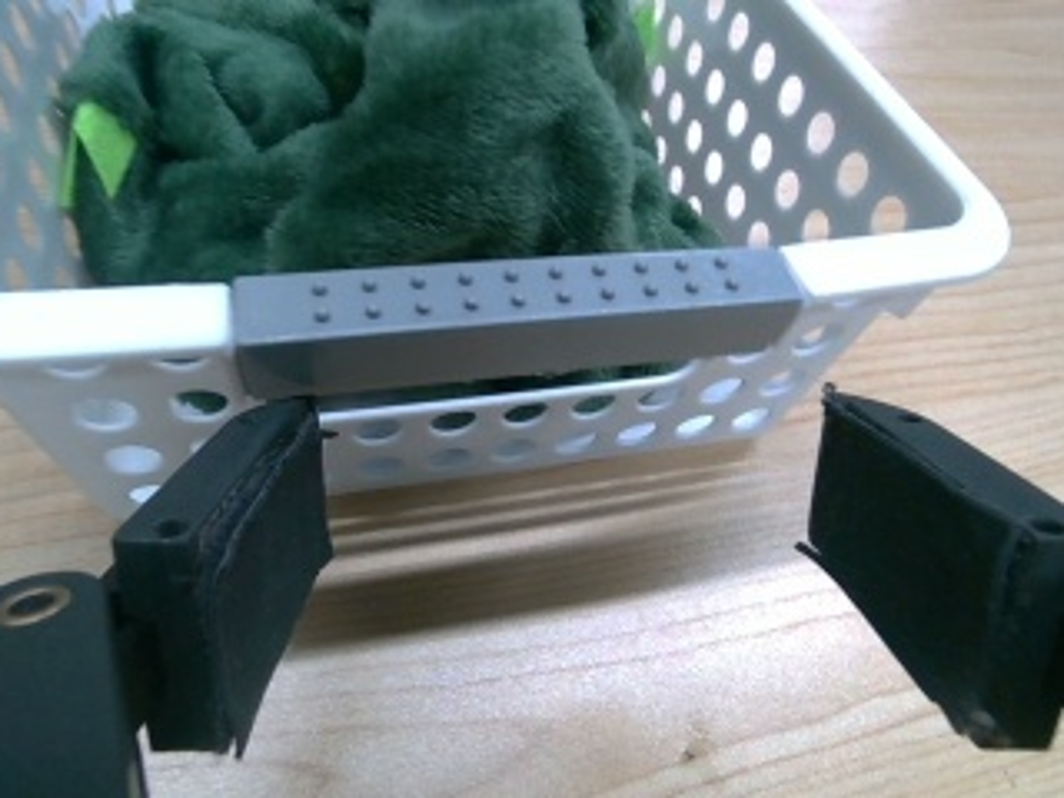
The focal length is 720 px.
(1) Please work out how wide the grey handle at <517, 314> is. [inches]
Solution: 0.6 inches
(2) How long is the grey handle at <517, 314> physically in inches?
Solution: 3.2 inches
(3) From the grey handle at <517, 314>, how far is the green cloth at <374, 134> in inches?
Solution: 1.5 inches
